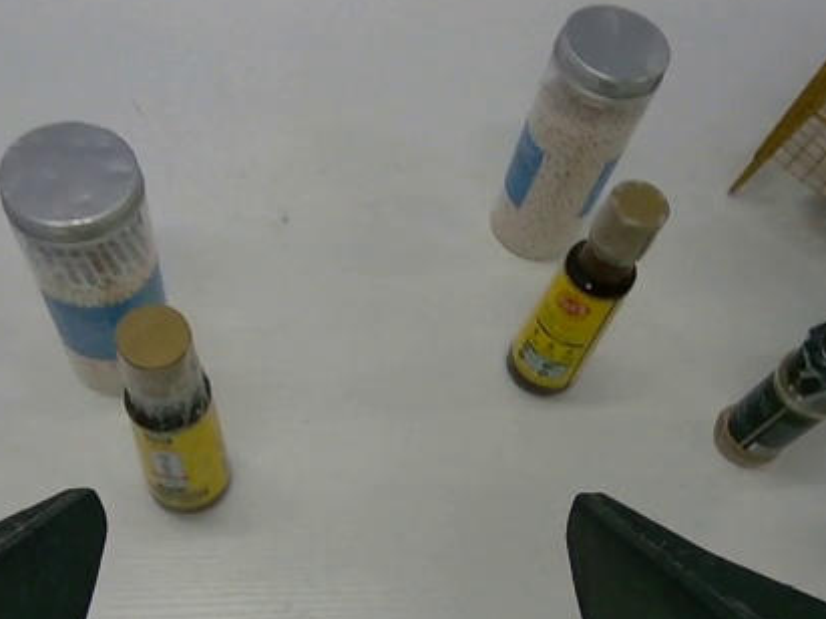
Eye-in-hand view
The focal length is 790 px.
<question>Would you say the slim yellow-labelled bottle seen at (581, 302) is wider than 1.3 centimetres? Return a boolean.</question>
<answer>True</answer>
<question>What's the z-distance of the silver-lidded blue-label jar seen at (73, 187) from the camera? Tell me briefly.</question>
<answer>Somewhere near 31.7 centimetres.</answer>
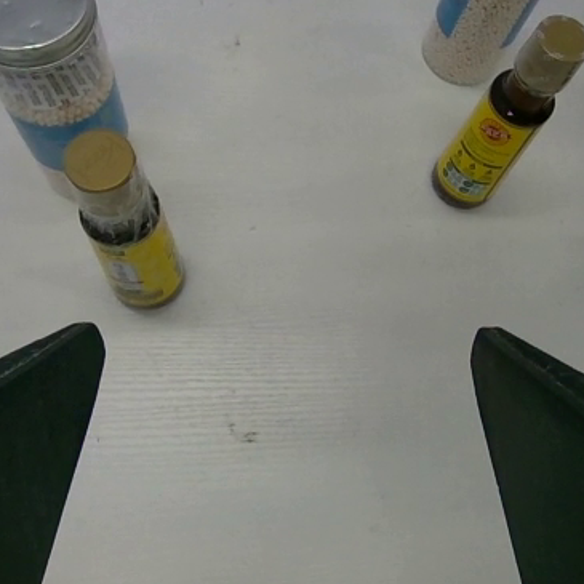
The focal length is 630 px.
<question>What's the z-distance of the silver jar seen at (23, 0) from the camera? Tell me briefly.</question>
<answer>Somewhere near 26.5 centimetres.</answer>
